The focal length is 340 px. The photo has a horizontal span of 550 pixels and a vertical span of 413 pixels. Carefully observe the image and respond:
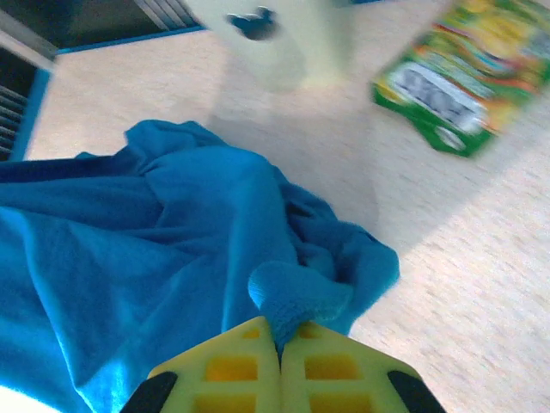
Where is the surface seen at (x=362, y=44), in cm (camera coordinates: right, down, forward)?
(10.1, -19.4, 39.3)

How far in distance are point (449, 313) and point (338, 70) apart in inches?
10.83

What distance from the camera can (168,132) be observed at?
0.35 meters

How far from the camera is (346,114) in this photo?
381mm

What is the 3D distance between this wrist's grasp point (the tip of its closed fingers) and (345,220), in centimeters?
27.2

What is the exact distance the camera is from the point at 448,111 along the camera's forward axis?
319mm

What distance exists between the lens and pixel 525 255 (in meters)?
0.28

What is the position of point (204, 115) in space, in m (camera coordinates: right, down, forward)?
(-0.101, -0.131, 0.468)

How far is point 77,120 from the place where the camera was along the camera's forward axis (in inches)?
23.08

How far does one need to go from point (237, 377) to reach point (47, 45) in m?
0.83

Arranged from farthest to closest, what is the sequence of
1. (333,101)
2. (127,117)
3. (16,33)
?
(16,33)
(127,117)
(333,101)

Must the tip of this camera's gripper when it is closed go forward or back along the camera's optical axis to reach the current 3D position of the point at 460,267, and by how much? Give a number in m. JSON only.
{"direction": "forward", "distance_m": 0.210}

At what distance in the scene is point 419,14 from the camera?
371 mm

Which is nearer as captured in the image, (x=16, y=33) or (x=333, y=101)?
(x=333, y=101)

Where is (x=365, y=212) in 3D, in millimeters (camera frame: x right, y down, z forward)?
(92, 3, 348)

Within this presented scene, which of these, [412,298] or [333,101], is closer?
[412,298]

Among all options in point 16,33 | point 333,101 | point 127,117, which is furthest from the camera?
point 16,33

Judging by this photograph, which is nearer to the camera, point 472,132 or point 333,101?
point 472,132

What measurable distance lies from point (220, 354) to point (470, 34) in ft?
1.23

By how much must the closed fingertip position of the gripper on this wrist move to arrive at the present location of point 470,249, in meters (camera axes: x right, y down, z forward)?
(0.174, 0.002, 0.209)

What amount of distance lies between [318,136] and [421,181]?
124mm

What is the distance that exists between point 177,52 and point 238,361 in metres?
0.55

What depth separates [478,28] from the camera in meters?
0.32

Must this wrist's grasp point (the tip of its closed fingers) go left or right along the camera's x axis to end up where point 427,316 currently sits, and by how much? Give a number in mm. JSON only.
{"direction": "right", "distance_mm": 136}

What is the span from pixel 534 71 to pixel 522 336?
0.23 metres

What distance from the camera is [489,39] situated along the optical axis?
1.019 ft

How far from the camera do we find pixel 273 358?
6.8cm
